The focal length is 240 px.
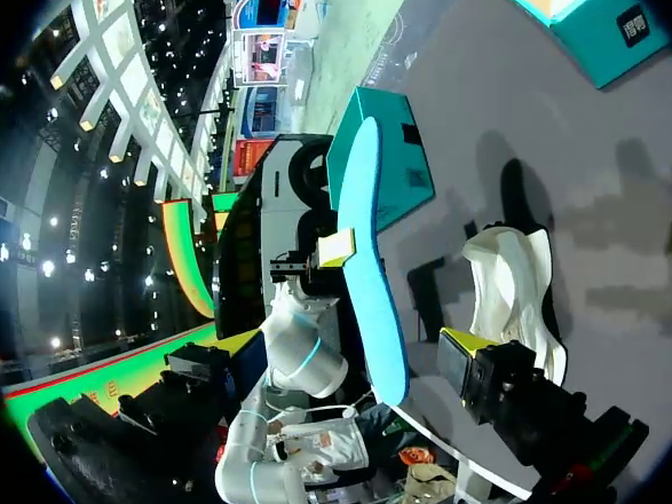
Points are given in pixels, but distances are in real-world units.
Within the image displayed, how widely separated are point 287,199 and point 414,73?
2.447 metres

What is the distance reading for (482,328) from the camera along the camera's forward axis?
9.91 inches

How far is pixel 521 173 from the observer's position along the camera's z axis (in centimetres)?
26.1

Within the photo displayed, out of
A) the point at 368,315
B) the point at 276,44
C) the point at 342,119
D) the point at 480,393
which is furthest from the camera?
the point at 276,44

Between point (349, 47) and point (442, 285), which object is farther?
point (349, 47)

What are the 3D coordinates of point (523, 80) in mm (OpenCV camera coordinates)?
(269, -251, 205)

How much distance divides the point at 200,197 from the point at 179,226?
1.185 meters

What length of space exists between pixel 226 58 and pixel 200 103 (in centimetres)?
191.7

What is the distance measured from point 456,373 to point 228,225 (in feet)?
9.459

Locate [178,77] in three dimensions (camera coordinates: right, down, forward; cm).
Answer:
(-531.6, -560.3, 509.4)

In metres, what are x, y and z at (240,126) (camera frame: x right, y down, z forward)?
(-2.992, -3.824, 6.380)

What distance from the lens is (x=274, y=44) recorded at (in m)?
4.491

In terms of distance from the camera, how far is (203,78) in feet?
18.863

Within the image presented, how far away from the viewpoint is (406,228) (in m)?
0.612

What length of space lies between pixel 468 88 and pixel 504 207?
233 millimetres

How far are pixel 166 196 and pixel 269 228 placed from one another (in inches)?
231.13

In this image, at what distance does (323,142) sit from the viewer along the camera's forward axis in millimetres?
3099

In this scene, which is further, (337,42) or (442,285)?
(337,42)

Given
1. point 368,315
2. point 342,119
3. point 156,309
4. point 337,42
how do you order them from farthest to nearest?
point 156,309 > point 337,42 > point 342,119 > point 368,315

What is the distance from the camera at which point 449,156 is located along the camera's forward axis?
0.417 m

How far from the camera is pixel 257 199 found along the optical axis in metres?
2.730

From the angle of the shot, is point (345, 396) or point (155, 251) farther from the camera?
point (155, 251)

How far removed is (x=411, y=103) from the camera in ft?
1.670
